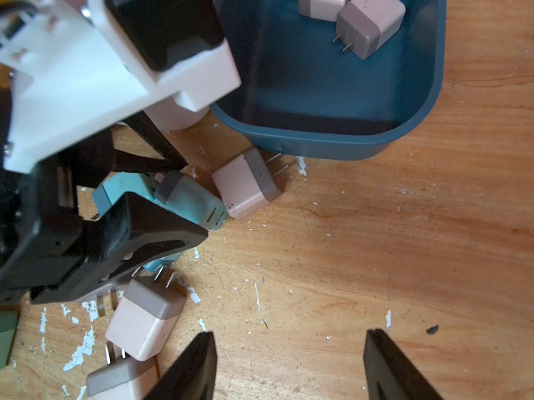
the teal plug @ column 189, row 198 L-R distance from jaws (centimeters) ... left 7.7
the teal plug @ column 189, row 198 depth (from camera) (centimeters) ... 19.2
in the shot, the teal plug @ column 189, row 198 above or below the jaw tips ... above
